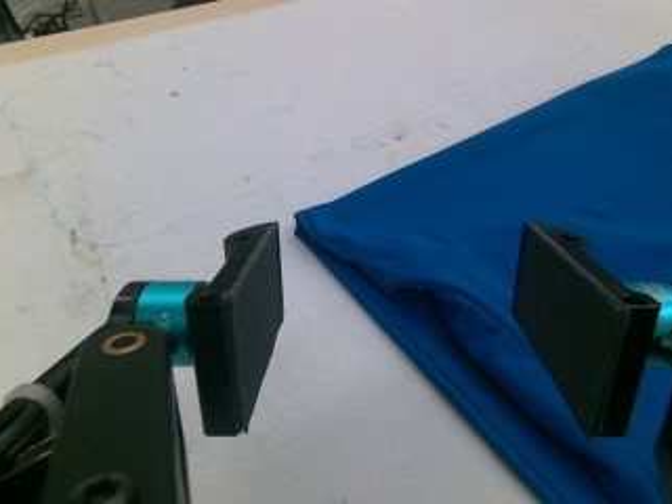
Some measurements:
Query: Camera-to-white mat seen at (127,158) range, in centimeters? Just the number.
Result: 25.9
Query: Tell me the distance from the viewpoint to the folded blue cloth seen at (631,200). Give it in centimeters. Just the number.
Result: 24.1
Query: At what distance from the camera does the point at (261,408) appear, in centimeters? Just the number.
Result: 16.8
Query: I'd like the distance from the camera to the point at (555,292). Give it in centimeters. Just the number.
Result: 9.2
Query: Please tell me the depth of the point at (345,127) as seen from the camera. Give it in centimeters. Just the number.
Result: 28.5
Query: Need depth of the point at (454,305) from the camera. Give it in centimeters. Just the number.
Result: 18.3
